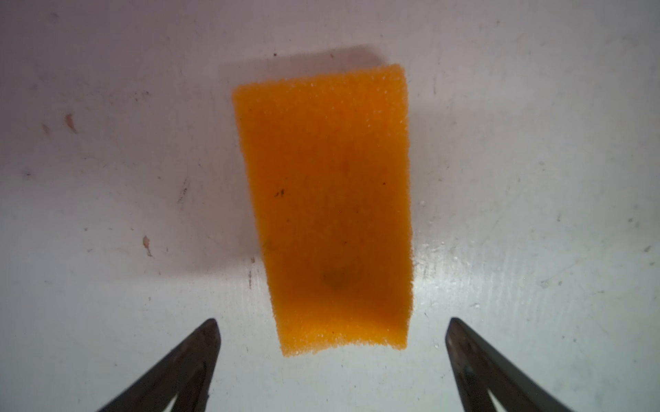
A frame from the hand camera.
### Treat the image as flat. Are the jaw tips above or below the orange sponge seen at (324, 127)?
below

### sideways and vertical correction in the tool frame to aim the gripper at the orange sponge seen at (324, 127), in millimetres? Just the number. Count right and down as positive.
(-2, -69)

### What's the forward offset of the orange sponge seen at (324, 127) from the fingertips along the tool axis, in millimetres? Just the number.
47

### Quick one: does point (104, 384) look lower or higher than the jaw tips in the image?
lower

